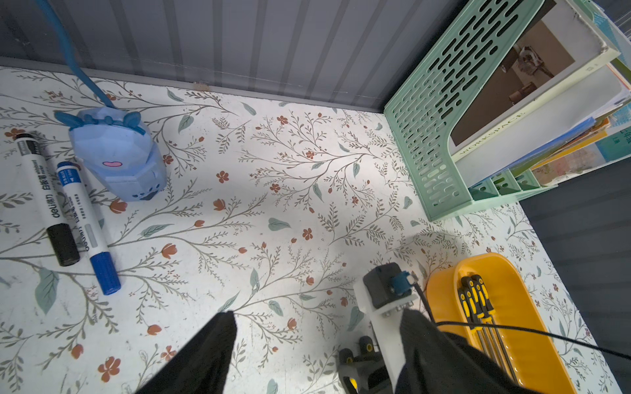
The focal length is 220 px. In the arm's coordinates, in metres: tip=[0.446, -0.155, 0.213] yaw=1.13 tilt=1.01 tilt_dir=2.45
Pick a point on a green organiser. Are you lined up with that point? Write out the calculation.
Green organiser: at (426, 108)
Going straight down, the gripper lands at: (255, 323)
Gap right in the picture ~ 0.251 m
Gap up in the picture ~ 0.319 m
Picture right, in the arm's axes = (cos(yaw), sin(yaw)) = (cos(1.13), sin(1.13)) = (0.427, 0.904)
Picture up, in the arm's axes = (-sin(yaw), cos(yaw)) = (-0.904, 0.427)
Move = gap right * picture right + gap up * picture up = 0.251 * (0.427, 0.904) + 0.319 * (-0.904, 0.427) = (-0.181, 0.363) m
Goal = tip + move = (0.446, -0.155) + (-0.181, 0.363) = (0.265, 0.208) m
Distance to move = sqrt((-0.181)**2 + 0.363**2) = 0.406 m
Lined up (within 0.02 m)? 0.406 >= 0.02, so no
